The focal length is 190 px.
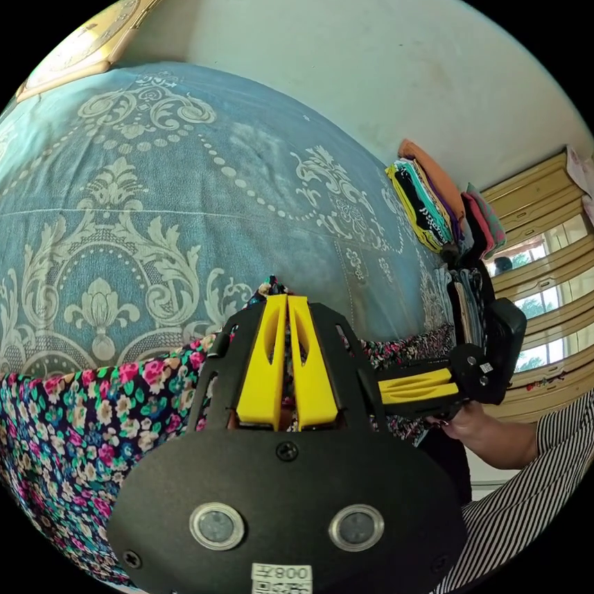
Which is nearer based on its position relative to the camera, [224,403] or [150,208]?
[224,403]

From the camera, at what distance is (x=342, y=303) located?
0.258 m

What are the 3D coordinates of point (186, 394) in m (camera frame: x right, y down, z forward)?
(-0.072, 0.063, 0.105)

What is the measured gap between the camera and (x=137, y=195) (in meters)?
0.133

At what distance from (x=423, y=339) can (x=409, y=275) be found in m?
0.179

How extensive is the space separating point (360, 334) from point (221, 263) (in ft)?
0.659

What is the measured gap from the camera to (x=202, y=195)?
176mm

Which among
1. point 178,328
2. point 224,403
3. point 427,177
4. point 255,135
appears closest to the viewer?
point 224,403

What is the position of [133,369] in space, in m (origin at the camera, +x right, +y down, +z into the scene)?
(-0.103, 0.045, 0.091)

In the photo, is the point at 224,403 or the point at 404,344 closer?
the point at 224,403

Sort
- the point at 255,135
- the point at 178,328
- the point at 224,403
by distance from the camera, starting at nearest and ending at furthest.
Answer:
the point at 224,403
the point at 178,328
the point at 255,135

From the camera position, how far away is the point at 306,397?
0.067 metres

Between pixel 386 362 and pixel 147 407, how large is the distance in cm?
27.1

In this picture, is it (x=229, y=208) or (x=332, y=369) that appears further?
(x=229, y=208)

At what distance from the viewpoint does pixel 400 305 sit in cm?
36.8

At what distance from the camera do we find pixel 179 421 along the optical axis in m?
0.101

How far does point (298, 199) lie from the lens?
0.878ft

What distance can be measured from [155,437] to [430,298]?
681 millimetres

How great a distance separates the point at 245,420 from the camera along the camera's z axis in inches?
2.31

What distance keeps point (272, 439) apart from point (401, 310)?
0.387m

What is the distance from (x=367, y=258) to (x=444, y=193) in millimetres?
587

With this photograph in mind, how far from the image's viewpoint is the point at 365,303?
0.291 meters

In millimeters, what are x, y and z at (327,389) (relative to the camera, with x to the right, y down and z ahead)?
(12, 35, 70)
